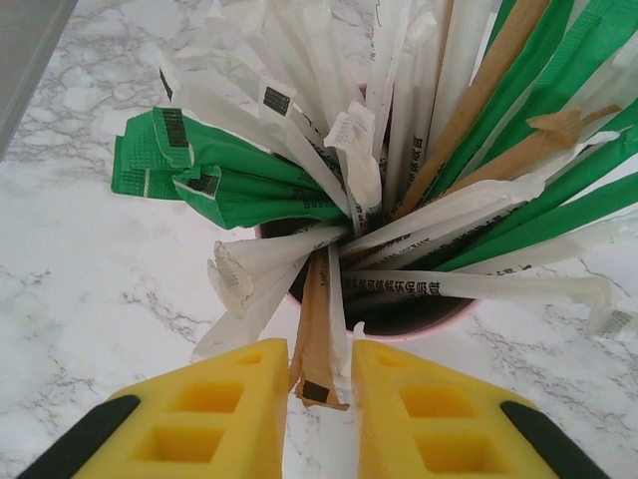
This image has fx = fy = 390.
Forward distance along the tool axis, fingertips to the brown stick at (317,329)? 16 mm.
